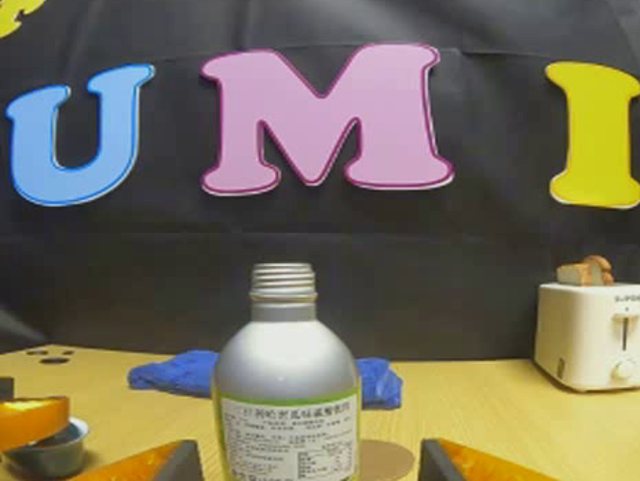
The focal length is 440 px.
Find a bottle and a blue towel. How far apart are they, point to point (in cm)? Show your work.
Bottle: at (286, 389), depth ~ 17.5 cm
Blue towel: at (176, 375), depth ~ 57.3 cm
Offset across the image ~ 19.5 cm
Depth offset = 57.3 - 17.5 = 39.8 cm
Straight-line distance = sqrt(offset across the image**2 + depth offset**2) = sqrt(19.5**2 + 39.8**2) = 44.3 cm
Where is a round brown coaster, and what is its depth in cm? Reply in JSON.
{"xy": [384, 461], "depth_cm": 34.9}
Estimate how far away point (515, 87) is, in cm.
55.7
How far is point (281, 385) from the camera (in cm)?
17.5
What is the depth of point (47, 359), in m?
0.69
